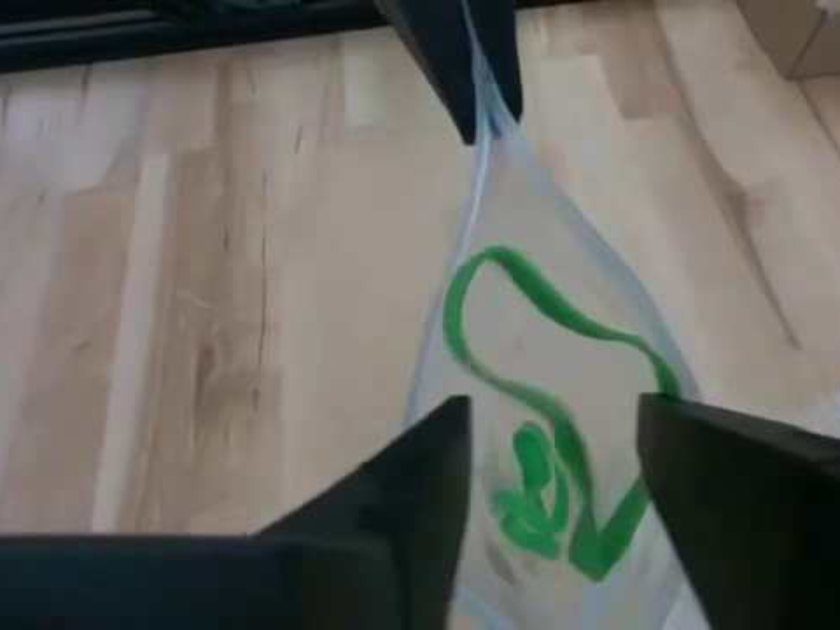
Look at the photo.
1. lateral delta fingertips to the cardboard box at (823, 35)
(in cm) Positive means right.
+19.4
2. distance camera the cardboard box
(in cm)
35.9
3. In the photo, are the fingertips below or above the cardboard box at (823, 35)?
below
